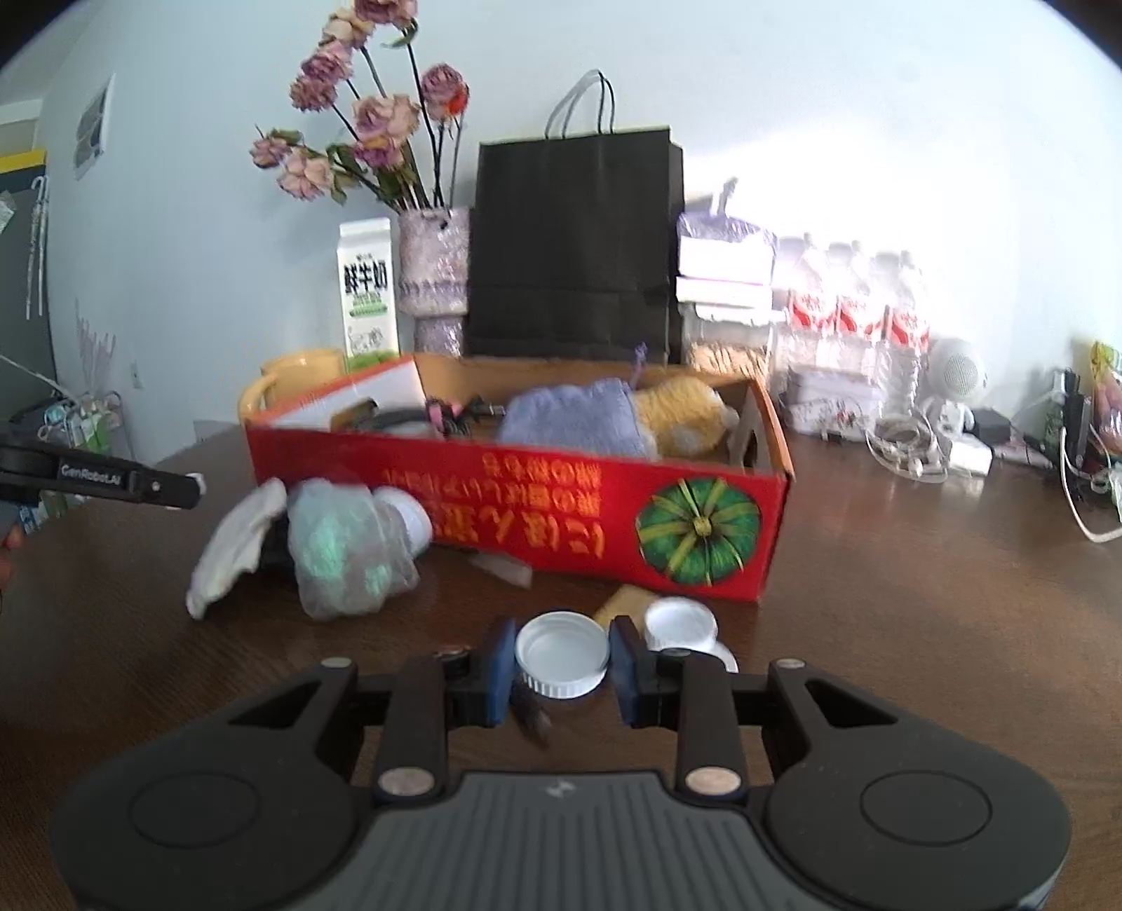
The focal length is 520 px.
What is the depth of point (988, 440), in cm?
49.5
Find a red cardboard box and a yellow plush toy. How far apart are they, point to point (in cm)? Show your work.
Red cardboard box: at (664, 526), depth ≈ 24.6 cm
Yellow plush toy: at (684, 415), depth ≈ 35.5 cm
Gap in the image plane ≈ 8.1 cm
Depth gap = 35.5 - 24.6 = 10.9 cm
Straight-line distance = √(gap in the image plane² + depth gap²) = √(8.1² + 10.9²) = 13.6 cm
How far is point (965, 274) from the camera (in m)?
0.472
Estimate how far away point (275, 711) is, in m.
0.071
